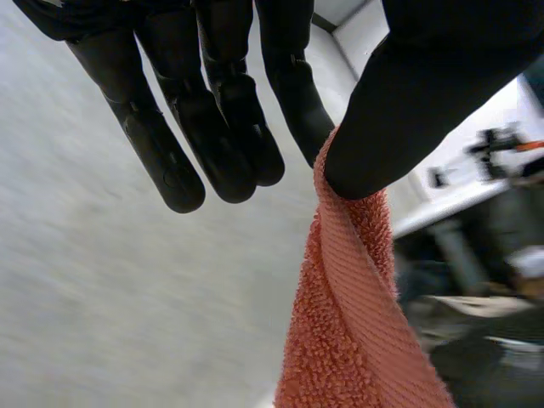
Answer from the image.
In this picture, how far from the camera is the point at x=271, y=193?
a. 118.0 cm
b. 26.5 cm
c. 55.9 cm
a. 118.0 cm
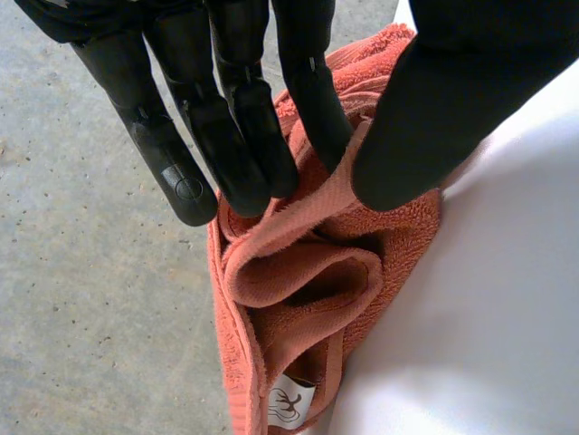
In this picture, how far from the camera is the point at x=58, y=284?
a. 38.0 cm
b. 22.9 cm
a. 38.0 cm
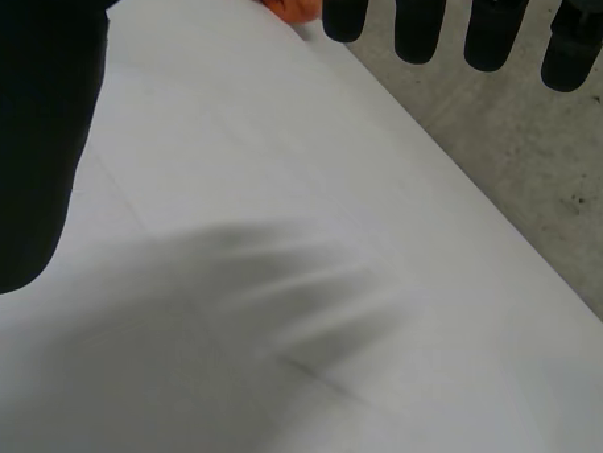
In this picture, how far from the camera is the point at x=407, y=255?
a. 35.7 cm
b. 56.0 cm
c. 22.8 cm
a. 35.7 cm
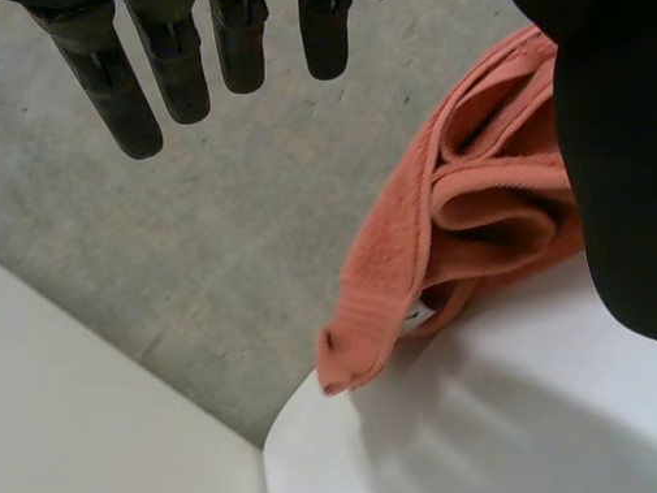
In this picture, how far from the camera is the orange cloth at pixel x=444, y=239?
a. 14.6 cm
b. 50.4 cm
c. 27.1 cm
c. 27.1 cm
